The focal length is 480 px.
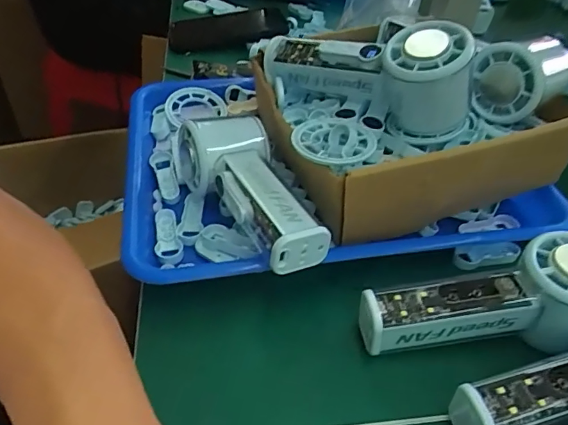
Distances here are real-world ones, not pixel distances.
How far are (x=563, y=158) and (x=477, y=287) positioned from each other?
5.00 inches

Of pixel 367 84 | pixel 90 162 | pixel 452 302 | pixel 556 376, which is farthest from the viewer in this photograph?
pixel 90 162

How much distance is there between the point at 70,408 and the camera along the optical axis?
0.189 meters

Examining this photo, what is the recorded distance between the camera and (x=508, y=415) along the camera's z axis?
0.779ft

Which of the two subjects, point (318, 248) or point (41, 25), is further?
point (41, 25)

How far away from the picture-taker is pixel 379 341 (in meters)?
0.281

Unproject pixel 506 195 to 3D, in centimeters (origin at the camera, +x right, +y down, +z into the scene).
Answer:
(16.9, -1.3, 36.0)

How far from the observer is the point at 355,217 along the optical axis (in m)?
0.335

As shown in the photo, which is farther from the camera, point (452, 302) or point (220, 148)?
point (220, 148)

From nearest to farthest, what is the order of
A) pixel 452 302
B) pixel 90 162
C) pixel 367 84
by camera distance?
pixel 452 302, pixel 367 84, pixel 90 162

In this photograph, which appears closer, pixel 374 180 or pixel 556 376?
pixel 556 376

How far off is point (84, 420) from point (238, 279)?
0.449 ft

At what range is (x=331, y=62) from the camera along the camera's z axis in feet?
1.157

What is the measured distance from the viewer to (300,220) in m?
0.295

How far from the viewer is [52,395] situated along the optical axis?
7.62 inches

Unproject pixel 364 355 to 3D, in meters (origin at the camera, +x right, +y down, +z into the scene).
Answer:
(0.051, 0.091, 0.303)

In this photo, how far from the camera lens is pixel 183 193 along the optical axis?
38.7 centimetres

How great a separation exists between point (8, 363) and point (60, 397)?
0.040m

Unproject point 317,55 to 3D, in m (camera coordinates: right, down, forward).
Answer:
(0.025, -0.118, 0.358)

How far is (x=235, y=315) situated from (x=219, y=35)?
1.410ft

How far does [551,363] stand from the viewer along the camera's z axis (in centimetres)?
24.9

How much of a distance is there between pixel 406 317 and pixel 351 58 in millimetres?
183
